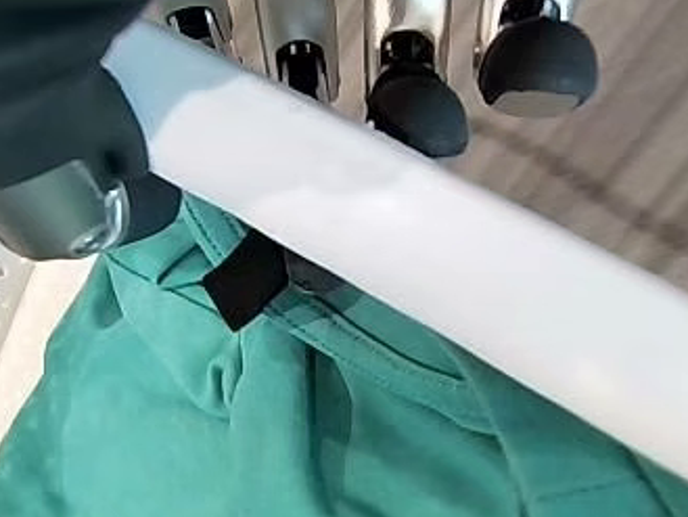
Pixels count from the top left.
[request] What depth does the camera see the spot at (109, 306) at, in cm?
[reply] 18.8 centimetres
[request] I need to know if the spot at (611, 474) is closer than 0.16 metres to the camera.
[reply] yes
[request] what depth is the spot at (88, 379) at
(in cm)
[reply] 18.6 centimetres
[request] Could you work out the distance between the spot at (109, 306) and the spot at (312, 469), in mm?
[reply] 79 millimetres
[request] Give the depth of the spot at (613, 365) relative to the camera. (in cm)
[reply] 7.6 centimetres
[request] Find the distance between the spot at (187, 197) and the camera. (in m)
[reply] 0.155 metres
